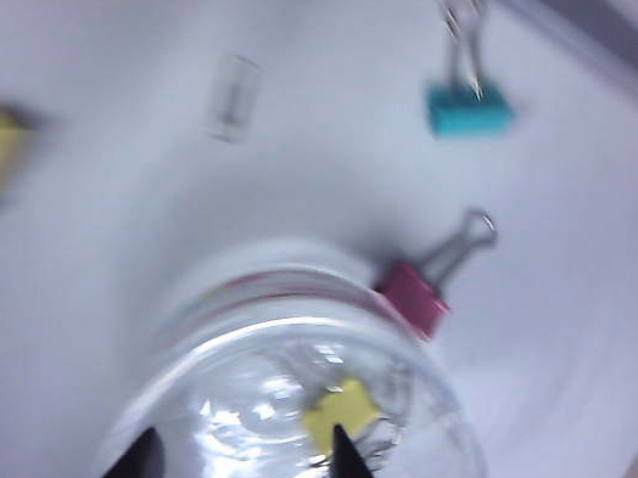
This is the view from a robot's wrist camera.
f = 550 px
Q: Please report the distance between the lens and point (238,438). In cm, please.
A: 20.7 centimetres.
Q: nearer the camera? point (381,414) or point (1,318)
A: Point (1,318).
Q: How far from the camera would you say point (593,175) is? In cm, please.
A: 21.3 centimetres.
